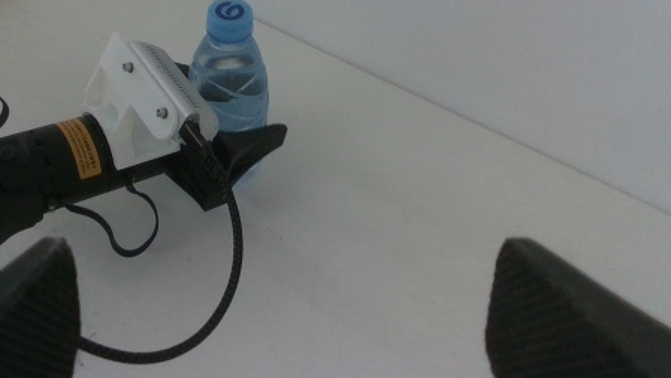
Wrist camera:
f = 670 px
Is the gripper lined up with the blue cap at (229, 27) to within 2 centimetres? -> no
